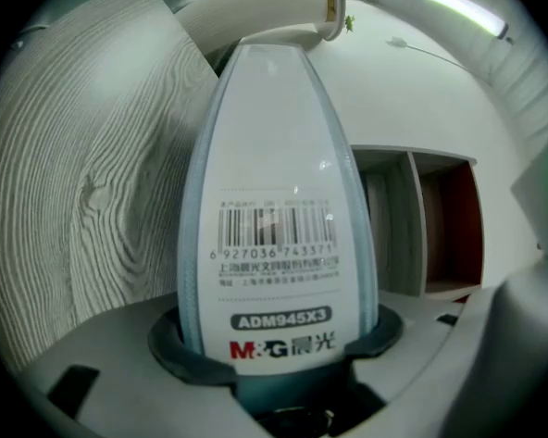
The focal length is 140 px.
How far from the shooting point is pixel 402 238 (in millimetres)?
235

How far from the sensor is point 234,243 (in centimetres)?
6.7

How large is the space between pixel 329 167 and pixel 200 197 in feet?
0.25

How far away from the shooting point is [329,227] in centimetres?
6.9

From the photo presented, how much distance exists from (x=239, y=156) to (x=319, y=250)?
70mm

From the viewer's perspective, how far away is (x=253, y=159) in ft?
0.26

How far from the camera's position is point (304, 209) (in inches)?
2.79

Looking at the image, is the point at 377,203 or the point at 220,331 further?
the point at 377,203

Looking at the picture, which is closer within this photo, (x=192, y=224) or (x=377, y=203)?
(x=192, y=224)

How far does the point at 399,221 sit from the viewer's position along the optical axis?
0.24 m

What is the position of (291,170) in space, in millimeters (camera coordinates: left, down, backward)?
(-10, -27, -76)

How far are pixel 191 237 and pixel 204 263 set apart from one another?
15 millimetres

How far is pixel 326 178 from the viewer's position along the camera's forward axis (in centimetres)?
7.5

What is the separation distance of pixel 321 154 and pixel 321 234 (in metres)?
0.05

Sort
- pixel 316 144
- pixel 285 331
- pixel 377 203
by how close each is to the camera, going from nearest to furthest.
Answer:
pixel 285 331 < pixel 316 144 < pixel 377 203

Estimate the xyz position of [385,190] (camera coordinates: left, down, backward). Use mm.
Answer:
(-290, -73, -297)

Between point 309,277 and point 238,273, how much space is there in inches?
1.32

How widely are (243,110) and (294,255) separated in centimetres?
10.8

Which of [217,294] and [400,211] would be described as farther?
[400,211]

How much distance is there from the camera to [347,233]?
6.8 centimetres

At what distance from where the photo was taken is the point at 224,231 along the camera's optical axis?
0.07m

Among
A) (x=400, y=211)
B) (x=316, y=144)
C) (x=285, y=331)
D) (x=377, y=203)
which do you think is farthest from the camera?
(x=377, y=203)

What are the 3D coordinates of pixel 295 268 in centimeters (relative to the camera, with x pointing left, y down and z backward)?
(-1.0, 2.3, -6.4)
